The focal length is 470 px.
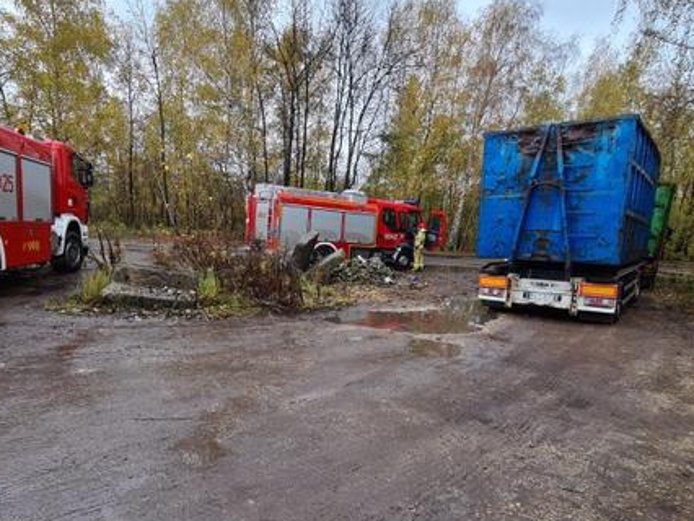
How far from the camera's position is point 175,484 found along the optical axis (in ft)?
8.13

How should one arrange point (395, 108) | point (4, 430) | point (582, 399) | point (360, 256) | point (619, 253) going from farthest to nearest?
1. point (395, 108)
2. point (360, 256)
3. point (619, 253)
4. point (582, 399)
5. point (4, 430)

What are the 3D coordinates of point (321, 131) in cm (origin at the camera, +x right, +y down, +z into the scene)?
(-153, -724, 2720)

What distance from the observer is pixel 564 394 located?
15.0 feet

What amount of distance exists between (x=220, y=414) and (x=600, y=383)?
12.9 feet

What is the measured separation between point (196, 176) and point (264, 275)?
1488 centimetres

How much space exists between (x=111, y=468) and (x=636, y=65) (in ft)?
49.8

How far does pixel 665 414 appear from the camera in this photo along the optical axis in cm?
422

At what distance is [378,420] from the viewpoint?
11.8 ft

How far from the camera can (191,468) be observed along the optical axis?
2.67 metres

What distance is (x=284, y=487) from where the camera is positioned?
2.54 m

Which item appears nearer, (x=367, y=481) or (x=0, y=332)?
(x=367, y=481)

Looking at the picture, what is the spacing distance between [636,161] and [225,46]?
18.8 meters

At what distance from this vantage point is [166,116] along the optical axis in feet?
76.8

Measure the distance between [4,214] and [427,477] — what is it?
8.23 metres

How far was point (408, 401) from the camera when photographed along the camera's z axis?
160 inches

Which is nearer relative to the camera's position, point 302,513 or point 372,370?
point 302,513

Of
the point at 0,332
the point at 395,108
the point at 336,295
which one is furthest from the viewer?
the point at 395,108

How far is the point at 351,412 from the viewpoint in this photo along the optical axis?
3.71 m

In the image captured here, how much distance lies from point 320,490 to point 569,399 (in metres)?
2.92

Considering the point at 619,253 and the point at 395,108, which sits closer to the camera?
the point at 619,253

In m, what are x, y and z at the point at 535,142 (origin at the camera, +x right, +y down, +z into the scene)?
(3.21, -1.99, 8.50)

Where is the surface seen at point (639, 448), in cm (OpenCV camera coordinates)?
(212, 139, 347)
